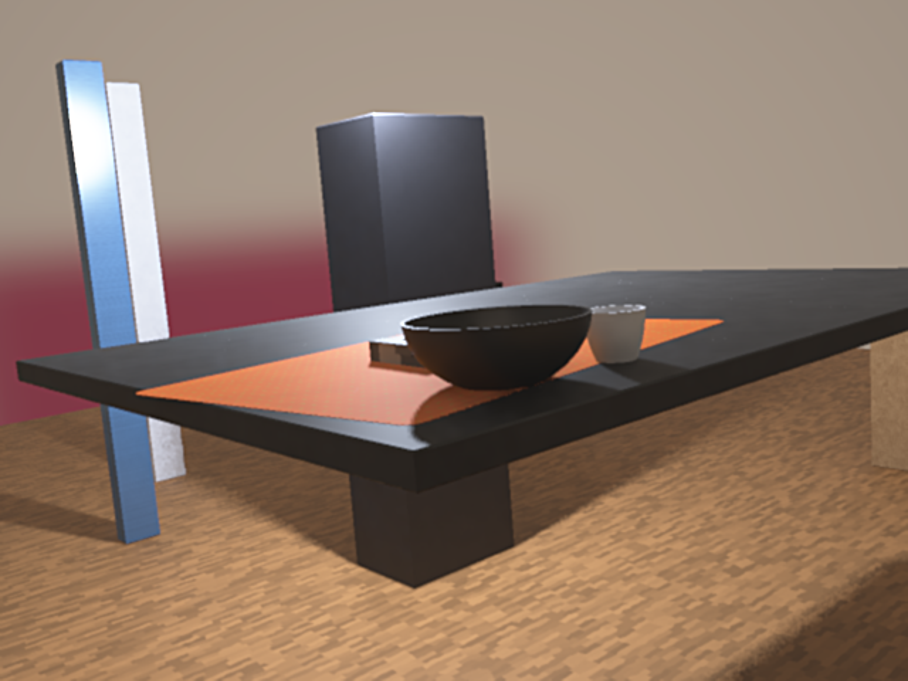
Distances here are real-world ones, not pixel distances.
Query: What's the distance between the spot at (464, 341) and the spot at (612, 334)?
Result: 189 millimetres
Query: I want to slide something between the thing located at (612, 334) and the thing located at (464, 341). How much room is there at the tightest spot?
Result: 27 millimetres
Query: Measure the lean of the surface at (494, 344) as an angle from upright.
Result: 17 deg
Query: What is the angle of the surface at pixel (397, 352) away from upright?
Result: 1 deg
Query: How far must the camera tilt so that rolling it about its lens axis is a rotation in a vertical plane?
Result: 8 deg
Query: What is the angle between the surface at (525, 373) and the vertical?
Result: 48 deg
